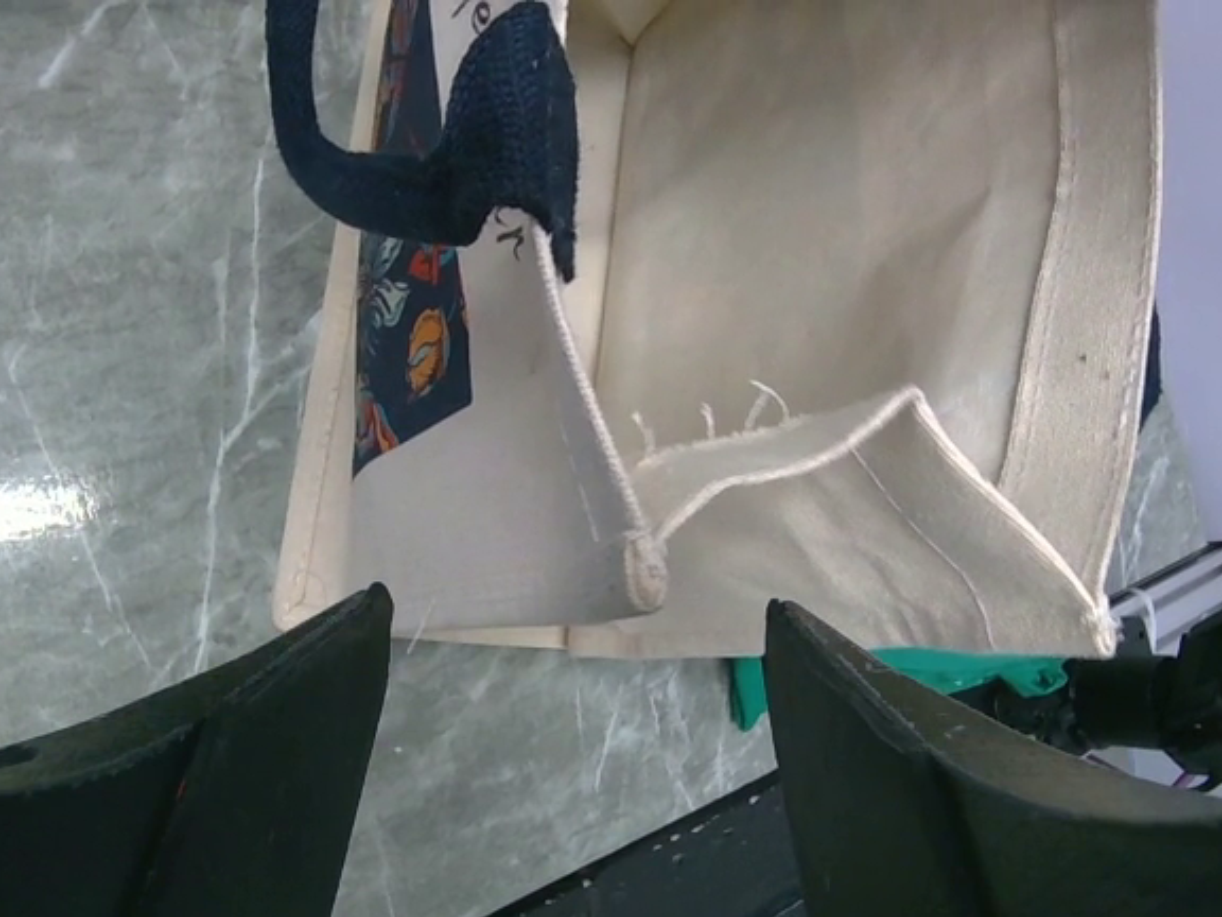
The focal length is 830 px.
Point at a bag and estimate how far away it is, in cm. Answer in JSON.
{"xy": [830, 376], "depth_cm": 30.4}
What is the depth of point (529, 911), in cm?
36.6
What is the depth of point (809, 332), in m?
0.320
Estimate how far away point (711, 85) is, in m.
0.390
